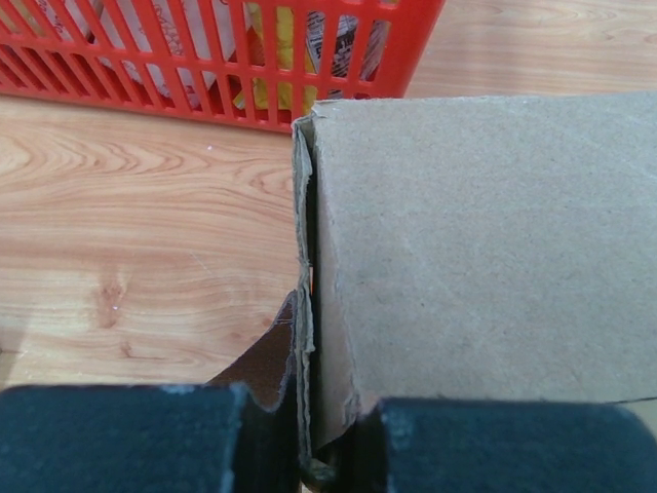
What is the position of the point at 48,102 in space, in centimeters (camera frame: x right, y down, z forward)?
(-19.8, -10.2, 30.8)

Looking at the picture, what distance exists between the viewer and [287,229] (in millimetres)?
274

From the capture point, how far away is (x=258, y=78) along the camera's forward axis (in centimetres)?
25.0

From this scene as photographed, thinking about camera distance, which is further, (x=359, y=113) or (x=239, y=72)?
(x=239, y=72)

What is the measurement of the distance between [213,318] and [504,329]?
0.198m

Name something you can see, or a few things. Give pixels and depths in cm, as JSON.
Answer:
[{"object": "box", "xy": [533, 247], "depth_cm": 8.8}]

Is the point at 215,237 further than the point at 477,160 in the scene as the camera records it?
Yes

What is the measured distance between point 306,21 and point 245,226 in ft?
0.401

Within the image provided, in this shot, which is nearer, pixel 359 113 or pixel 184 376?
pixel 359 113

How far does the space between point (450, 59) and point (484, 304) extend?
0.308m

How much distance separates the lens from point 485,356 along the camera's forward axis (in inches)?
2.89

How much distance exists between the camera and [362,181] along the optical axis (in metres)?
0.096

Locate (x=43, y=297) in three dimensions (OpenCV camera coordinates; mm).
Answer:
(-164, 29, 250)

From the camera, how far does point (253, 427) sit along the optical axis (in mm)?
37

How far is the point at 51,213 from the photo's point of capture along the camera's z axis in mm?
272

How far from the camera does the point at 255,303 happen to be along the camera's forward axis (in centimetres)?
25.4

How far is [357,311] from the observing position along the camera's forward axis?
0.257 feet

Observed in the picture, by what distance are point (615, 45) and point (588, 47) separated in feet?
0.073
